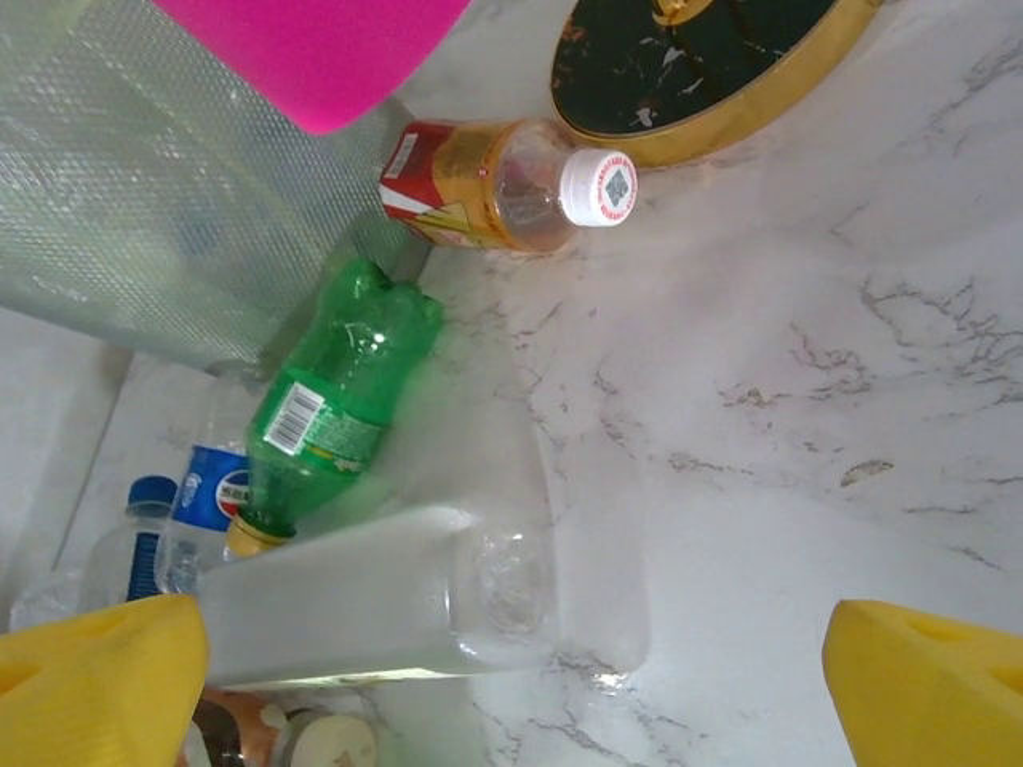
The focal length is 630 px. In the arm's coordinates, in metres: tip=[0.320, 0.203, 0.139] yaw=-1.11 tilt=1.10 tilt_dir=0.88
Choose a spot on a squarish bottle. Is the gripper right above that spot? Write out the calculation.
Squarish bottle: pixel (370, 598)
Going straight down, the gripper lands at: (794, 686)
Offset right in the image: about -0.118 m
Offset up in the image: about 0.030 m
Image right, in the arm's axes = (cos(yaw), sin(yaw)) = (cos(-1.11), sin(-1.11)) = (0.445, -0.896)
Image up, in the arm's axes = (-sin(yaw), cos(yaw)) = (0.896, 0.445)
Move = offset right * image right + offset up * image up = -0.118 * (0.445, -0.896) + 0.030 * (0.896, 0.445) = (-0.026, 0.119) m
Target = tip + move = (0.320, 0.203) + (-0.026, 0.119) = (0.294, 0.322) m
Distance to move = sqrt((-0.026)^2 + 0.119^2) = 0.122 m
Lined up (within 0.02 m)? 0.122 >= 0.02, so no
